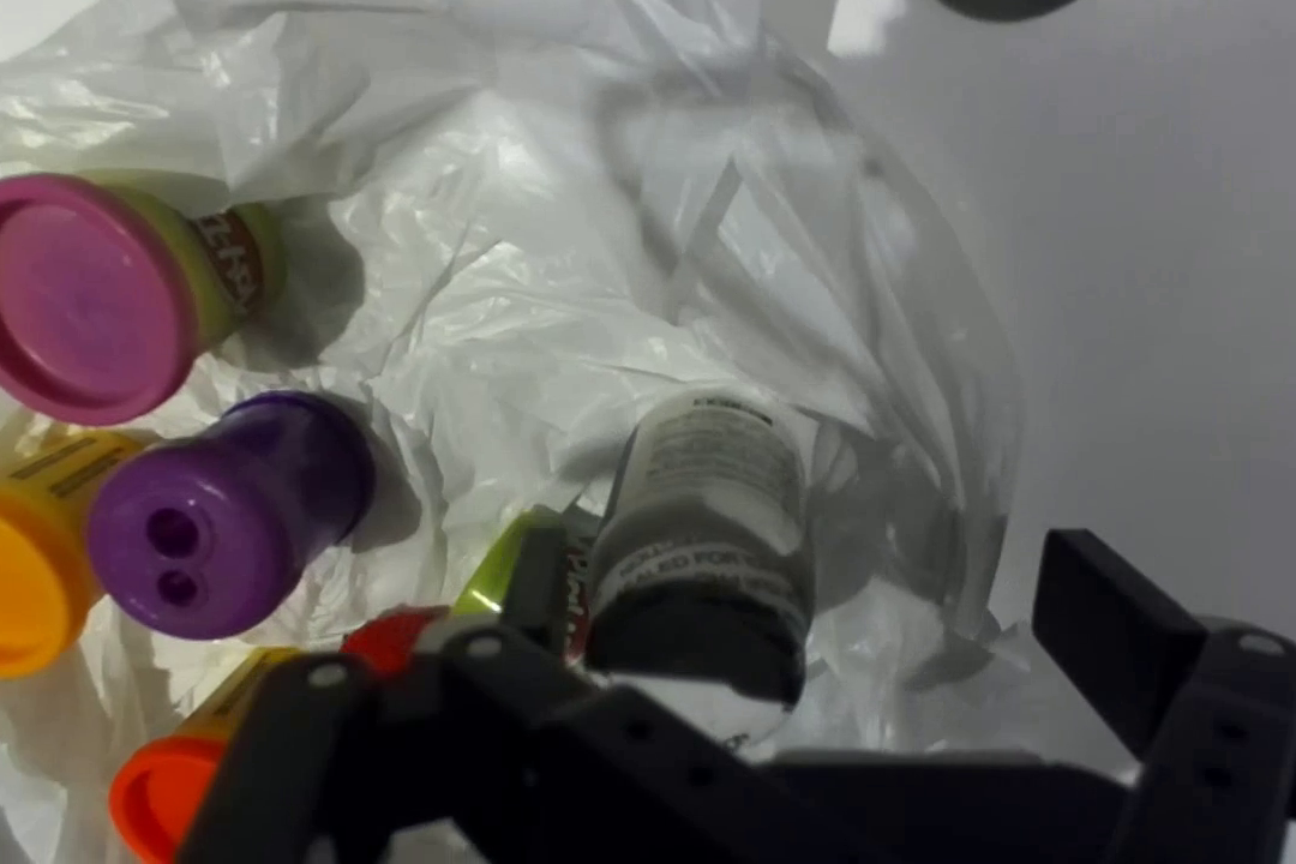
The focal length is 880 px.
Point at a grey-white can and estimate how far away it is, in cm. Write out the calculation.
Pixel: (707, 492)
Edge pixels: (591, 563), (810, 569)
Apparent span = sqrt((810 - 591)^2 + (569 - 563)^2) = 219 px
True span ≈ 4.1 cm
Distance = focal length * true span / apparent span = 880 * 4.1 / 219 = 16.5 cm
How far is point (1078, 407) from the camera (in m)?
0.21
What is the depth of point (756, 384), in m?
0.20
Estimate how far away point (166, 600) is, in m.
0.19
